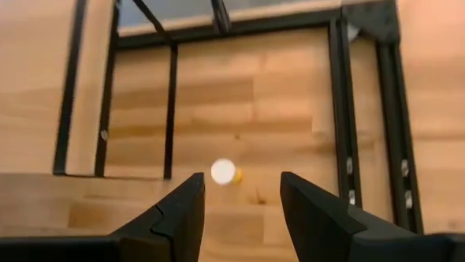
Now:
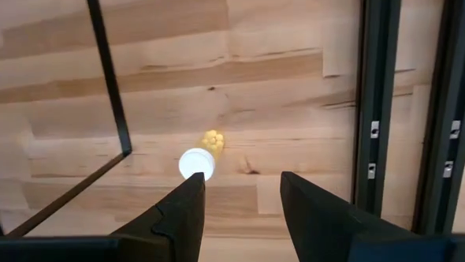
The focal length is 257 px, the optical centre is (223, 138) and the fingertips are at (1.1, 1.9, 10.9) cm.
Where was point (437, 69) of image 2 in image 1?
[385, 131]
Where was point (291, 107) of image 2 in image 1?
[290, 152]
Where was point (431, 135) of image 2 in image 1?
[391, 177]
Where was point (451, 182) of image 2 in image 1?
[414, 213]
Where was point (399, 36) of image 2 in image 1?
[356, 109]
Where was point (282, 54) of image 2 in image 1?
[285, 116]
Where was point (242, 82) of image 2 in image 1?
[258, 134]
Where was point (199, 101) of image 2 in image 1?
[227, 145]
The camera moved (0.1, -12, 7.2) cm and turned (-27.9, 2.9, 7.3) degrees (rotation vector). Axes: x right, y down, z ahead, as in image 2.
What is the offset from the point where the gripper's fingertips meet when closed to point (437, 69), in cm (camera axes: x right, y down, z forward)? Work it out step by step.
Same point in image 1: (385, 131)
Lens distortion: small
Corrected for the turn = (385, 131) rotated by (27.9, -2.9, -7.3) degrees = (381, -29)
Disparity in y = -29 − 69 = -98 px
Pixels from centre = -29 − 138 = -167 px
Depth = (focal length × move down − pixels from centre × move ahead) / disparity = (257 × (-12) − (-167) × 7.2) / (-98) = (-3084 − (-1202.4)) / (-98) = -1881.6 / (-98) = 19.2 cm
Right of the camera ≈ 16.2 cm
Down from the camera ≈ -5.3 cm
From the fingertips = (right, down, depth) − fingertips = (16.2, -5.3, 19.2) − (1.1, 1.9, 10.9) = (15.1, -7.2, 8.3) cm
If I closed now, would that point be between the fingertips? no
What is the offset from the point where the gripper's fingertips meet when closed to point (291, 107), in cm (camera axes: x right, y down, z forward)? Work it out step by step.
Same point in image 1: (290, 152)
Lens distortion: small
Corrected for the turn = (290, 152) rotated by (27.9, -2.9, -7.3) degrees = (275, 11)
Disparity in y = 11 − 107 = -96 px
Pixels from centre = 11 − 138 = -127 px
Depth = (focal length × move down − pixels from centre × move ahead) / disparity = (257 × (-12) − (-127) × 7.2) / (-96) = (-3084 − (-914.4)) / (-96) = -2169.6 / (-96) = 22.6 cm
Right of the camera = (x − centre x) × depth / focal length = (291 − 223) × 22.6 / 257 = 6.0 cm
Down from the camera = (y − centre y) × depth / focal length = (107 − 138) × 22.6 / 257 = -2.7 cm
From the fingertips = (right, down, depth) − fingertips = (6.0, -2.7, 22.6) − (1.1, 1.9, 10.9) = (4.9, -4.6, 11.7) cm
If I closed now, would that point be between the fingertips? no
